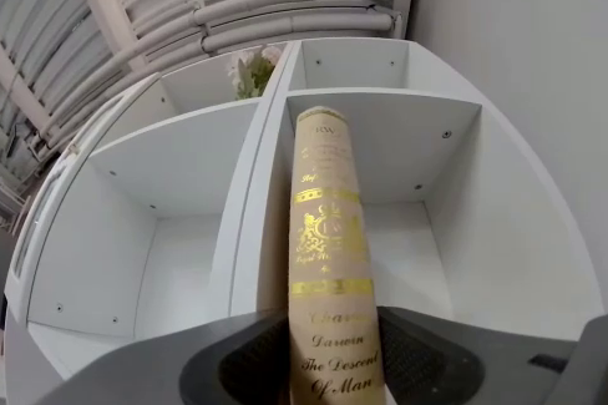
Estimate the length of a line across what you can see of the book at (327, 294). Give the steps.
Real size ≈ 4.5 cm
Edge pixels: (288, 298), (374, 291)
Apparent size = √((374 - 288)² + (298 - 291)²) = 86 px
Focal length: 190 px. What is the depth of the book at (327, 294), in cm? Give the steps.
Distance = focal length × real size / apparent size = 190 × 4.5 / 86 = 9.9 cm
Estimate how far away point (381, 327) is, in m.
0.087
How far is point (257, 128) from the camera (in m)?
0.178
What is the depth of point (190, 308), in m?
0.306
